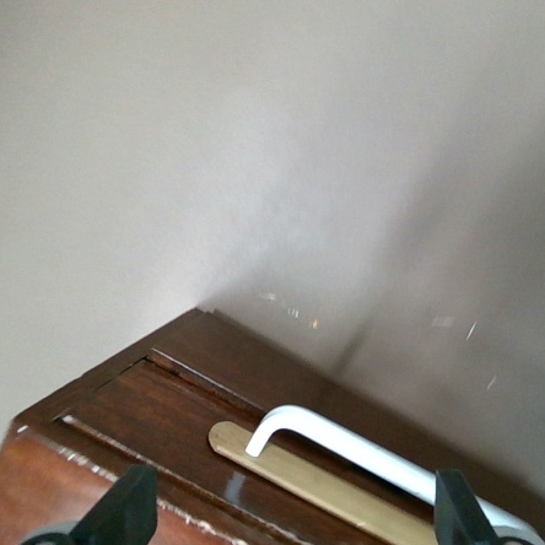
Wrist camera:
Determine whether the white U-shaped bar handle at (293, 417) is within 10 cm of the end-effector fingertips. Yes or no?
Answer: Yes
